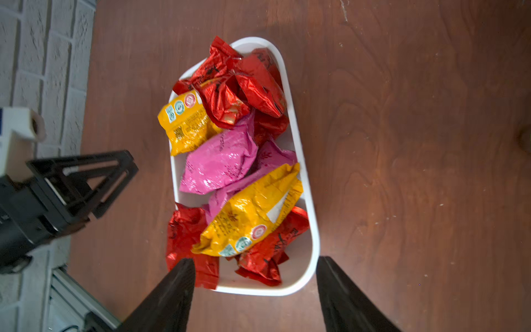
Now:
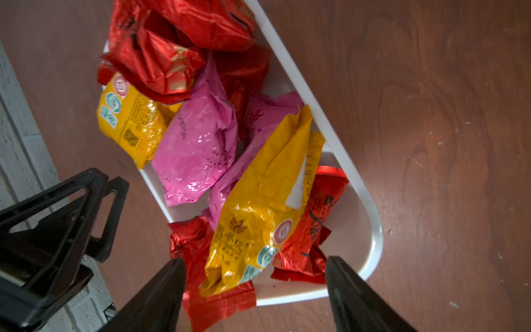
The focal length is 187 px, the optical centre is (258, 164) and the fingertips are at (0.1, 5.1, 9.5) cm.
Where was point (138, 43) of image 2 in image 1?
[218, 89]
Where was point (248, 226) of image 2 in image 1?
[239, 219]
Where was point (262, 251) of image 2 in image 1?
[241, 238]
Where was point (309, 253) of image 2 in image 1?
[268, 261]
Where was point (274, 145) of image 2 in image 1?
[272, 177]
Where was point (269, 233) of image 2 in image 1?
[250, 228]
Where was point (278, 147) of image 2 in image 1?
[274, 179]
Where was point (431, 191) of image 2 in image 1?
[364, 255]
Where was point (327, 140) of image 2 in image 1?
[304, 190]
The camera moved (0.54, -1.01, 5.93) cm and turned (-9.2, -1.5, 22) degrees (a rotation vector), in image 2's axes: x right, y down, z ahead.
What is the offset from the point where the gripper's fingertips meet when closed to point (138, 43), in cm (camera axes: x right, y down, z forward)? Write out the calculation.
In image 1: (218, 89)
Lens distortion: small, but non-square pixels can throw off triangulation
Depth by eye ≈ 10.8 cm
Right of the camera ≈ -6.9 cm
Down from the camera ≈ -6.5 cm
From the fingertips = (right, down, depth) - fingertips = (-6.9, -6.5, 10.8) - (0.1, 5.1, 9.5) = (-7.0, -11.6, 1.3) cm
If I closed now, would that point be between the fingertips? no
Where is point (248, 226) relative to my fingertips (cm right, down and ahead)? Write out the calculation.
In image 1: (239, 219)
Lens distortion: small
With the camera's turn undone = (239, 219) rotated by (9.2, 1.5, -22) degrees = (260, 190)
Parallax in y = 190 - 226 = -36 px
Pixels from centre = 190 - 164 = 26 px
Depth = (focal length × move down - pixels from centre × move ahead) / parallax = (187 × (-1.01) - 26 × 5.93) / (-36) = (-188.87 - 154.18) / (-36) = -343.05 / (-36) = 9.5 cm
Right of the camera ≈ -0.5 cm
Down from the camera ≈ 3.0 cm
From the fingertips = (right, down, depth) - fingertips = (-0.5, 3.0, 9.5) - (0.1, 5.1, 9.5) = (-0.6, -2.1, 0.0) cm
If I closed now, would that point be between the fingertips? no
